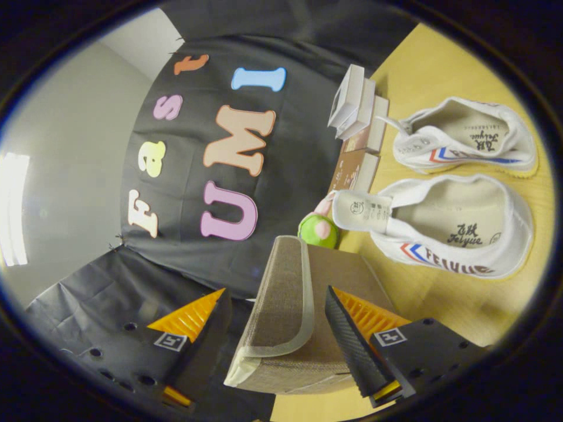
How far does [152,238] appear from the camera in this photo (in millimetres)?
949

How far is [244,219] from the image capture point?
0.90 m

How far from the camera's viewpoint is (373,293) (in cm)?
22.1

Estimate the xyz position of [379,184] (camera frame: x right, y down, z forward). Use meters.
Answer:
(0.209, -0.067, 0.371)

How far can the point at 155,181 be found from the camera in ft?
2.87

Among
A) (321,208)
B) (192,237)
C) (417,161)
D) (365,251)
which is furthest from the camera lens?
(192,237)

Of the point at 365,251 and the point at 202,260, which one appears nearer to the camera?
the point at 365,251

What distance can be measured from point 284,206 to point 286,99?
584 millimetres

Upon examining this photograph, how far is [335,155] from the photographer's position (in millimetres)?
805

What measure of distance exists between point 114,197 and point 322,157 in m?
1.30

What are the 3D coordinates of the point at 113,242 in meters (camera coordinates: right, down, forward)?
(-1.226, 0.245, 0.980)

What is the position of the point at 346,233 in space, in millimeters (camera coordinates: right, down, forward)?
(166, 64, 464)

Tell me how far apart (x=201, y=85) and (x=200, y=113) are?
0.704 feet

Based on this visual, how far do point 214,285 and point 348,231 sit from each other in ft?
2.87

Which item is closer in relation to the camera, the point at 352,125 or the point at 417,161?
the point at 417,161

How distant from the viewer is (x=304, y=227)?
20.38 inches

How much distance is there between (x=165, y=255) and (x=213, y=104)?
997mm

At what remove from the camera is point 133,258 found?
93.7 centimetres

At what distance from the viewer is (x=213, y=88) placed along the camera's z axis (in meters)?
0.74

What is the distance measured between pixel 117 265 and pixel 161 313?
1.685ft

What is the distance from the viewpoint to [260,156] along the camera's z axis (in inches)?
32.47

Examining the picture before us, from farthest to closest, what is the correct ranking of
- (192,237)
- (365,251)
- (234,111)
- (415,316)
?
(192,237), (234,111), (365,251), (415,316)

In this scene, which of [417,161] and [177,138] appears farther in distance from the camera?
[177,138]
